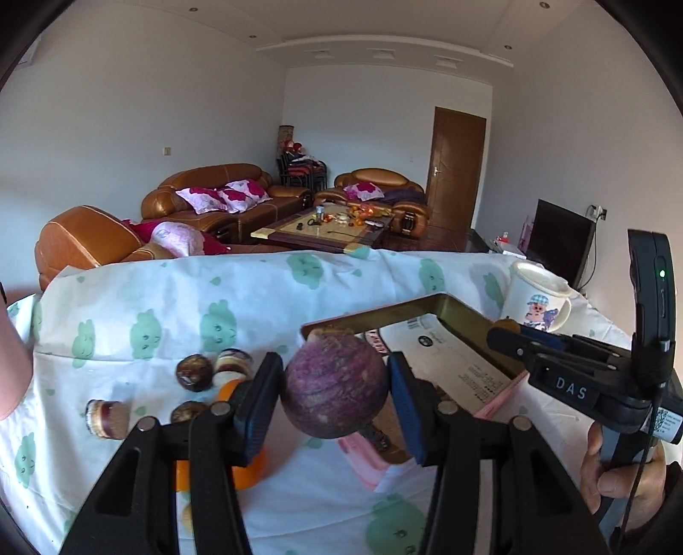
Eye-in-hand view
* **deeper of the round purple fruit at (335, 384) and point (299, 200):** point (299, 200)
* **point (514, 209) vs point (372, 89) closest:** point (514, 209)
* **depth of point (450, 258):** 0.38 m
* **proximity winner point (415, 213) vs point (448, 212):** point (415, 213)
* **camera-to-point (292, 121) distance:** 3.87 m
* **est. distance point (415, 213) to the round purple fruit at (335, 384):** 3.41 m
